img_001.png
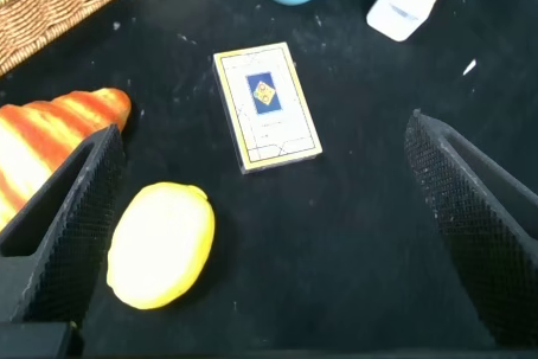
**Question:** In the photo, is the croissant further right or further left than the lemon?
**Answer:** left

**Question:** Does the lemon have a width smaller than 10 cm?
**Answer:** yep

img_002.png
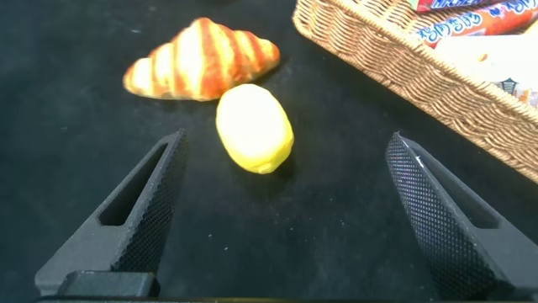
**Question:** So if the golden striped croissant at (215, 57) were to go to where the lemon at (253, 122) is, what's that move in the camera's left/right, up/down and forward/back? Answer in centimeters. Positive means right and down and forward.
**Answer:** [3.6, 6.3, -2.7]

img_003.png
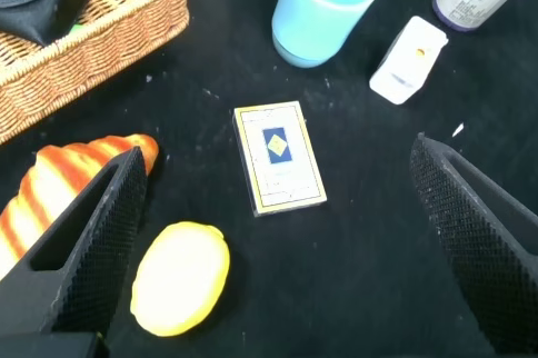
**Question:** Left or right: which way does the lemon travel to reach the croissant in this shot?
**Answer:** left

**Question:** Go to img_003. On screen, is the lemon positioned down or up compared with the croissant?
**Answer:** down

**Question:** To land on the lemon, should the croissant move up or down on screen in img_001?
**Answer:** down

